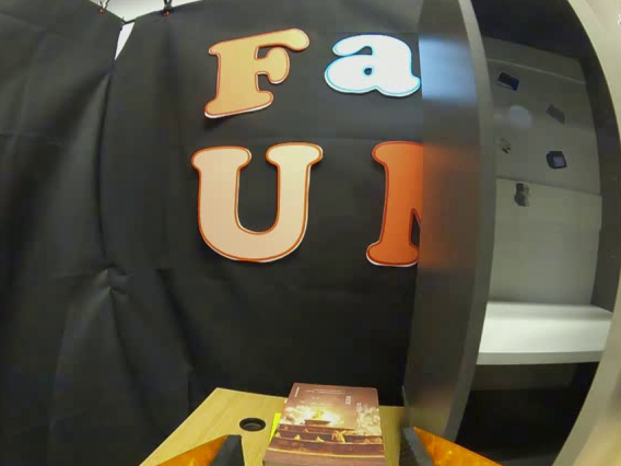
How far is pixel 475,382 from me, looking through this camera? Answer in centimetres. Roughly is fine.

55 cm

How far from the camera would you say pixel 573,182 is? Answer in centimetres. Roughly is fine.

57 cm

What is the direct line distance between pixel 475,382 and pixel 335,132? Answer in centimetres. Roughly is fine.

70 cm

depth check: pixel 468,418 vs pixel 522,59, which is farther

pixel 522,59

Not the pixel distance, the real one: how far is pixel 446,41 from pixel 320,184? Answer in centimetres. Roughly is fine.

49 cm

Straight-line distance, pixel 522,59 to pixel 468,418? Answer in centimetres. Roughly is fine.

84 cm

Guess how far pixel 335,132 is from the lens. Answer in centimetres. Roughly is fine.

83 cm

